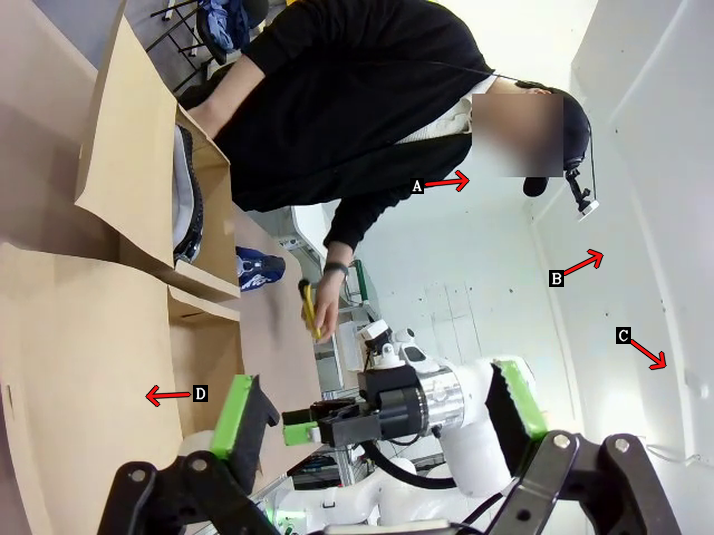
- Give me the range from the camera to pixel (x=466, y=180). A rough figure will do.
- I'd say 3.6 meters.
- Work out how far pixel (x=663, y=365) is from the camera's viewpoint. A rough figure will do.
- Roughly 2.0 meters.
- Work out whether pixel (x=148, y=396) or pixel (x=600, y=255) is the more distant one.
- Probably pixel (x=600, y=255).
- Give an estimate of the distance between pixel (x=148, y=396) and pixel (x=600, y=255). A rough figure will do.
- 3.1 meters
